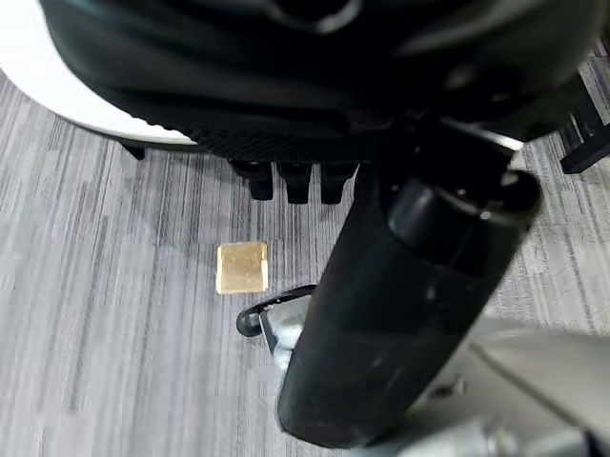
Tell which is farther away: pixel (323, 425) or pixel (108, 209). Pixel (108, 209) is further away.
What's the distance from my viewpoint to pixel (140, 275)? It's roughly 68.2 centimetres from the lens.
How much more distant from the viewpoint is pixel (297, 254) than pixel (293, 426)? I'd say 57.6 centimetres.
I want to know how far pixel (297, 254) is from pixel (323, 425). 59.5 centimetres
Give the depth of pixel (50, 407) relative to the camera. It's about 60.7 centimetres away.
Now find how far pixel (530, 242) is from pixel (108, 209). Around 102.6 centimetres.
